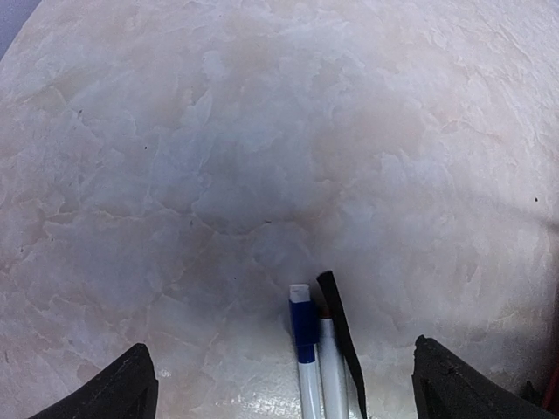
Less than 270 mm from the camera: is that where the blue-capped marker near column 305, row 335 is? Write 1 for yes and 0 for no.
1
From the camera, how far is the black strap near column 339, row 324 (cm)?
about 15.7 cm
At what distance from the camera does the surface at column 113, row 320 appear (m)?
about 0.146 m
